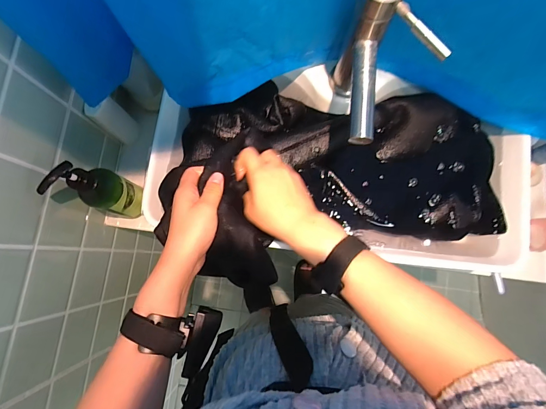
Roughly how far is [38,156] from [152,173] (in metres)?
0.14

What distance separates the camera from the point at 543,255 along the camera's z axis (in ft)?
1.86

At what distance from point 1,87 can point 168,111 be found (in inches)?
7.54

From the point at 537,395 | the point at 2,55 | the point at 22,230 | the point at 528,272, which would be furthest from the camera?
the point at 528,272

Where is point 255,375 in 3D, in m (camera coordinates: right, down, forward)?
(-0.019, 0.189, 0.349)

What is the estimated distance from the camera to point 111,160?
575mm

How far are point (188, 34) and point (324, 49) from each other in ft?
0.66

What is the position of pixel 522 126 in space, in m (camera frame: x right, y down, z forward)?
(0.373, -0.117, 0.472)

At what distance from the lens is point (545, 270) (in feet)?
1.84

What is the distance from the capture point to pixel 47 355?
474mm

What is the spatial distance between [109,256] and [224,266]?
1.083 feet

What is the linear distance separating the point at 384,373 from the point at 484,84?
0.39m

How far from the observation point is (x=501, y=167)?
48.6 cm

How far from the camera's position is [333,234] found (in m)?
0.34

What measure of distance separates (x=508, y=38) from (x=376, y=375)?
41.5 centimetres

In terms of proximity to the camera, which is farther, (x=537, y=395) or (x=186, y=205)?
(x=186, y=205)

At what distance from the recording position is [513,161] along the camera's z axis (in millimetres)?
468

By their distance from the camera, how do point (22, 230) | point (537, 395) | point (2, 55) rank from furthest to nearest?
point (22, 230) > point (2, 55) > point (537, 395)

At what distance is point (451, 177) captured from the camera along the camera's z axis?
0.49 m

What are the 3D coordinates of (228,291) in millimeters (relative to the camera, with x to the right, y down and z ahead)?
(-183, 360, 1302)

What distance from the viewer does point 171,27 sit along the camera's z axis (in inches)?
11.93

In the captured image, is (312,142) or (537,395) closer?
(537,395)
